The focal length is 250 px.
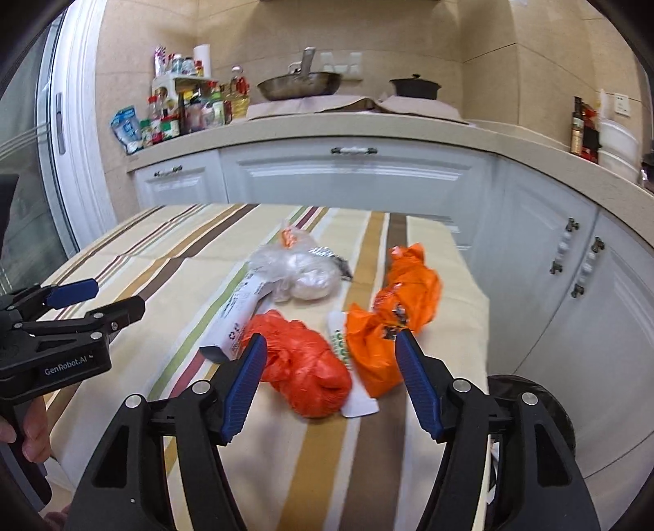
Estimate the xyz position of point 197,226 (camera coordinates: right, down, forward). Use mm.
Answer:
(-243, -88, 409)

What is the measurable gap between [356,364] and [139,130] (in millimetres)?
979

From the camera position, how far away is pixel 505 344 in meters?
0.535

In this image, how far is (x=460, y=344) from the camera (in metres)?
0.182

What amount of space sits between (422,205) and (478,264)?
28.5cm

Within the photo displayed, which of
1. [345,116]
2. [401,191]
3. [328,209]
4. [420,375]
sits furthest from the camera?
[401,191]

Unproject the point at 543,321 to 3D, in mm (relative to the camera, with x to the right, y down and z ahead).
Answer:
(455, 98, 384)

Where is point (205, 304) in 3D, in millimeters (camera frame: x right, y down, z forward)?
(-129, 30, 236)

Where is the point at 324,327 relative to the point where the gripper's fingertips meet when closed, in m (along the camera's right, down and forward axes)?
(-0.006, 0.008, 0.081)

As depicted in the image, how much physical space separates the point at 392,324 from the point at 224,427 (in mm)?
125

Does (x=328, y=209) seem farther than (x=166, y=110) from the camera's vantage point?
No

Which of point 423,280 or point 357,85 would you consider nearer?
point 423,280

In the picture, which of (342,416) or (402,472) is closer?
(402,472)

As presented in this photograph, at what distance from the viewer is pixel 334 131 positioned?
1.843ft

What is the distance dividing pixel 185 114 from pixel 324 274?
2.755 ft

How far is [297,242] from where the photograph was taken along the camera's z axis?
0.284 metres

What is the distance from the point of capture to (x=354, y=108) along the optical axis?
1.895 ft

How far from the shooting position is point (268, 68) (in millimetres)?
868

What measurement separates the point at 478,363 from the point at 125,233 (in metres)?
0.670

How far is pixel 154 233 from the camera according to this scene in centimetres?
40.7

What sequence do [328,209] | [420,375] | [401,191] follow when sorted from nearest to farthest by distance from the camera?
[420,375] → [328,209] → [401,191]

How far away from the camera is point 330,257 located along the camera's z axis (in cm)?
24.4

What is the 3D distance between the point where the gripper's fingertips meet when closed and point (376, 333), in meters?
0.044

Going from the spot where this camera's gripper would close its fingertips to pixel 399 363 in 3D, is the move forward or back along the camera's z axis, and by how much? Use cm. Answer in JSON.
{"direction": "back", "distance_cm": 1.9}

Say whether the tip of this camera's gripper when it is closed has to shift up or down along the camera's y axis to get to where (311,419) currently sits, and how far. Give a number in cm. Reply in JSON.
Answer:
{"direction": "down", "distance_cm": 5.6}

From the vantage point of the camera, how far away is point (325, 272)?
0.746 feet

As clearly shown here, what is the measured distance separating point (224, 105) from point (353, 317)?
99.6 cm
